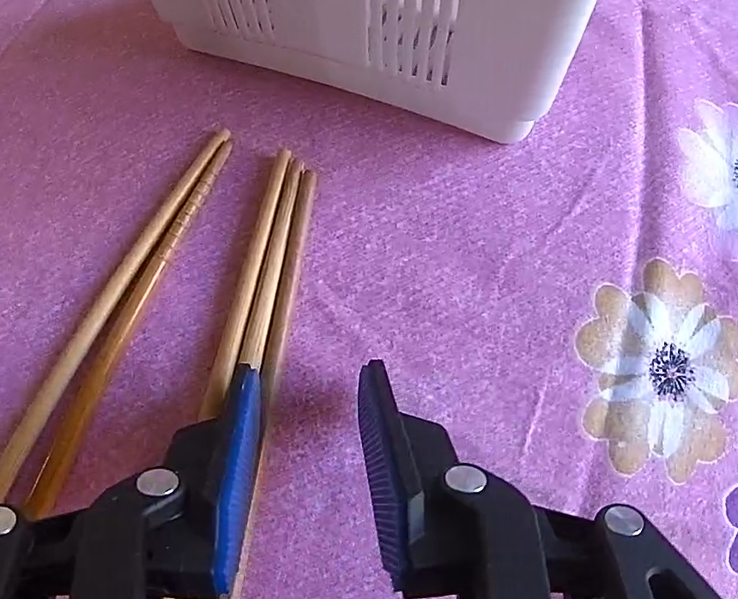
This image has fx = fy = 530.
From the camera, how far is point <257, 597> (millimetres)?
119 mm
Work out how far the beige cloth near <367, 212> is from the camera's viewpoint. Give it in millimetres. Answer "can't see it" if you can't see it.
can't see it
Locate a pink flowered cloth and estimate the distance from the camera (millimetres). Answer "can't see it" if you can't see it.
<735, 248>, 147 mm
